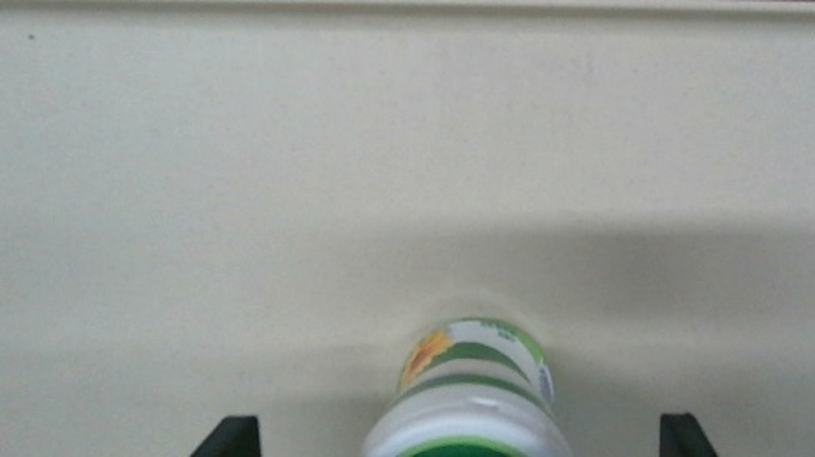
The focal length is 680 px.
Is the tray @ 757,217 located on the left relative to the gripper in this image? No.
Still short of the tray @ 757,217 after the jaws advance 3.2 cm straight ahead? Yes.
